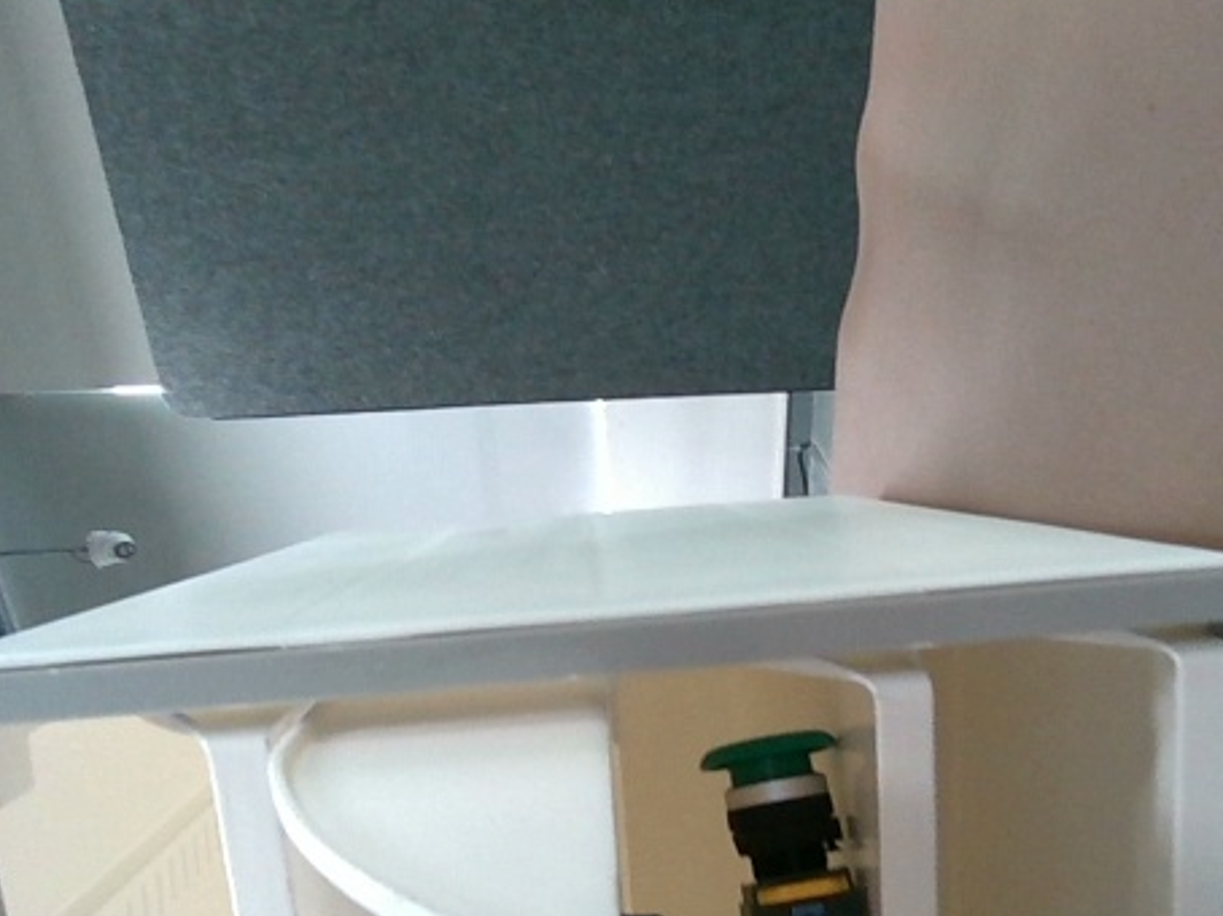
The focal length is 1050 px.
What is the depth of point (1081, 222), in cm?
31.7
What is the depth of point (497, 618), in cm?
20.1
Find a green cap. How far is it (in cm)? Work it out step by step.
Position in the image: (779, 755)
Edge pixels: (701, 770), (829, 748)
Apparent span = √((829 − 701)² + (770 − 748)²) = 130 px
Physical span ≈ 3.5 cm
Depth = focal length × physical span ÷ apparent span = 1050 × 3.5 ÷ 130 = 28.3 cm
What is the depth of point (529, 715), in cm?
19.9
